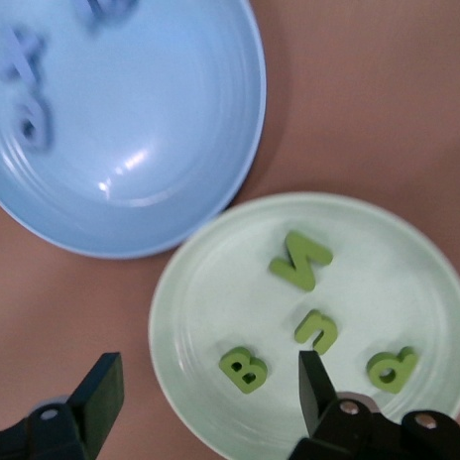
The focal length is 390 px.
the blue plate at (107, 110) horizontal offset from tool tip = left 2.7 inches
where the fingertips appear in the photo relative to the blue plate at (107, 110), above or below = below
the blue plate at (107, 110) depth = 9.4 inches
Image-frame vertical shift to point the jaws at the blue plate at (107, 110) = up
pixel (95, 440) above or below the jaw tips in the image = below
